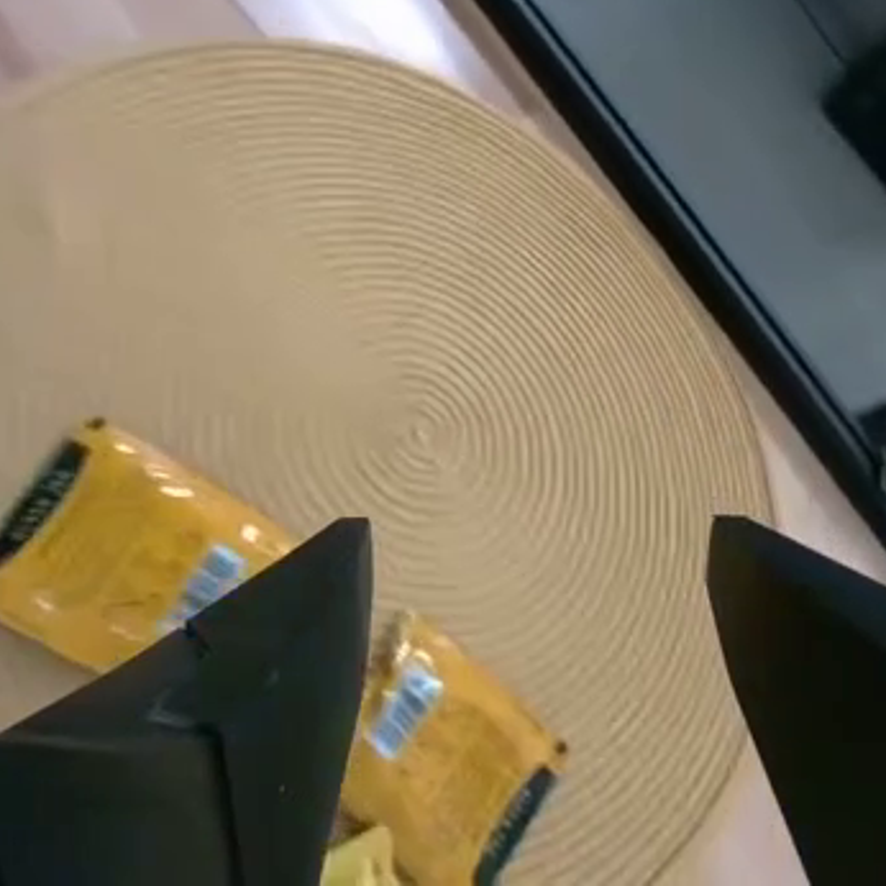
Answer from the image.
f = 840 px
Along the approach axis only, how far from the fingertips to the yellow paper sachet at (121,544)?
about 11.8 centimetres
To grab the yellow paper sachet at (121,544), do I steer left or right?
left
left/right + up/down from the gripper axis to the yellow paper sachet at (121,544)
left: 11.5 centimetres; down: 6.2 centimetres
